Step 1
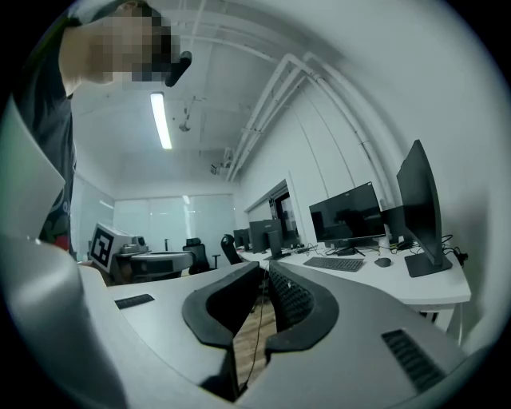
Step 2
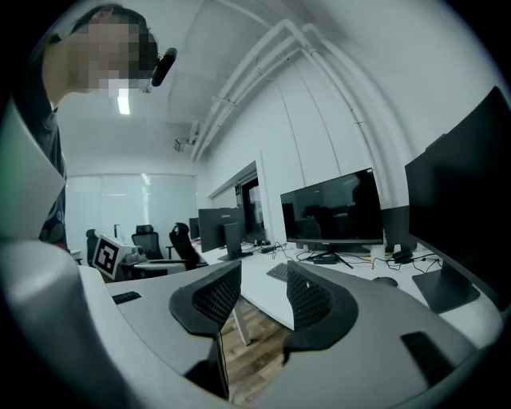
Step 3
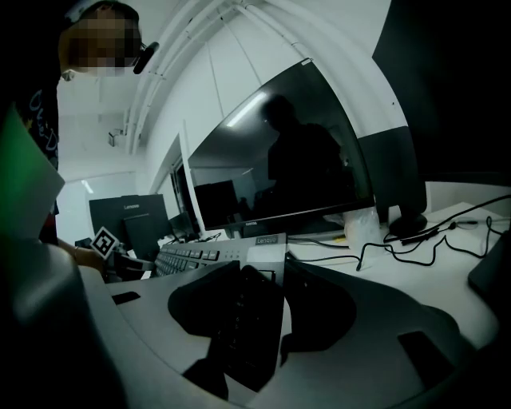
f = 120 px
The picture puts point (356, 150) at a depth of 18 cm.
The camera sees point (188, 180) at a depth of 94 cm.
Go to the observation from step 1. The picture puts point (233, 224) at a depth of 352 cm.
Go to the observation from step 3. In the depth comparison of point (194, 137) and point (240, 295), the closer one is point (240, 295).
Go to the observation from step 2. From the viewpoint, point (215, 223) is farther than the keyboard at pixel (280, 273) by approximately 36 cm.
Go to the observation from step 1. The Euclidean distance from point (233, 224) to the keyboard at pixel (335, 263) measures 314 cm.
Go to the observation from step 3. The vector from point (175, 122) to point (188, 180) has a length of 77 cm.
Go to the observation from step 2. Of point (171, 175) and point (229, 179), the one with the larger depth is point (171, 175).
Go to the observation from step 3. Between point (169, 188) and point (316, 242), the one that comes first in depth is point (316, 242).
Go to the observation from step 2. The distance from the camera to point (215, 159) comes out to 265 cm.
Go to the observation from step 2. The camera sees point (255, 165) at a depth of 165 cm.
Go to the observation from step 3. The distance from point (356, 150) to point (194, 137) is 107 cm.
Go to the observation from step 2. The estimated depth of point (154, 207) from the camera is 232 cm.
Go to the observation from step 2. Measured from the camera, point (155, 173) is 239 cm away.
